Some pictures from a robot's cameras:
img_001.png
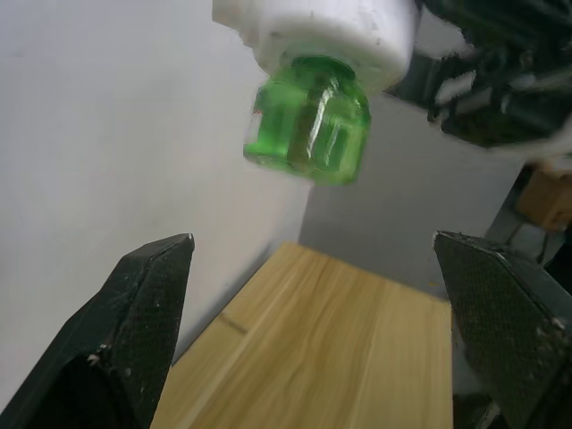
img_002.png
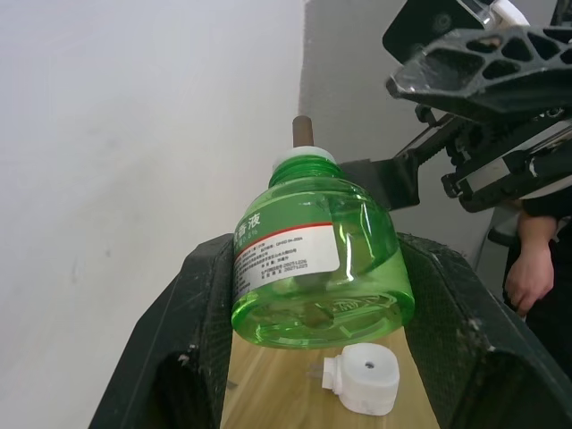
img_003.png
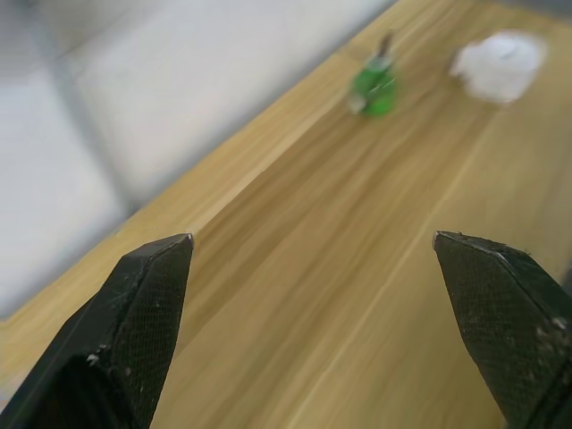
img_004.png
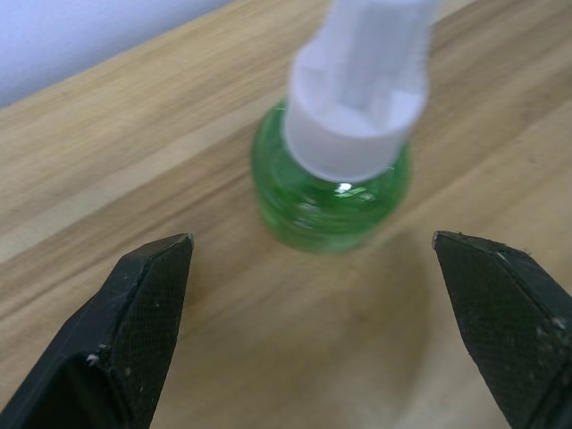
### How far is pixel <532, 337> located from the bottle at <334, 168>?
The distance is about 0.049m.

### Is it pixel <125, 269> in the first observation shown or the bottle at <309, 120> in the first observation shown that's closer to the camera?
Pixel <125, 269> in the first observation shown is in front.

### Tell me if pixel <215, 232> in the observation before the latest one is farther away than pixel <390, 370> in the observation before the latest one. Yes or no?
Yes.

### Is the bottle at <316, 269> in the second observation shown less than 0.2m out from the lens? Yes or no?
Yes.

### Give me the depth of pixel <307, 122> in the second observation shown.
Maybe 0.123m.

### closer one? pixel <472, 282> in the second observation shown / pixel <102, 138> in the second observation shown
Closer: pixel <472, 282> in the second observation shown

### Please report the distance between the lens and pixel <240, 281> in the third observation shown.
Looks like 0.290m.

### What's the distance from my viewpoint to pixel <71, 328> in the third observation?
0.060m.

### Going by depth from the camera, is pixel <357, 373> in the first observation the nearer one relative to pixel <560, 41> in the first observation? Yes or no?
No.

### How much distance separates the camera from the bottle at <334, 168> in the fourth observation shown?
Depth: 0.077m.

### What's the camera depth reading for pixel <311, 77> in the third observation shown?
It's roughly 0.431m from the lens.

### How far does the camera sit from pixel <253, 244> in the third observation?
0.308m, roughly.

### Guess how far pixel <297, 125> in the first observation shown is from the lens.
0.099m.

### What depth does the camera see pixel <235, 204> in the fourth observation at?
I'd say 0.130m.

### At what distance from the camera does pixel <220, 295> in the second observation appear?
I'd say 0.073m.

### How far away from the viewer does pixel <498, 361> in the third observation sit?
It's about 0.073m away.

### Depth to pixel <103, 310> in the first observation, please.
Pixel <103, 310> in the first observation sits about 0.064m away.

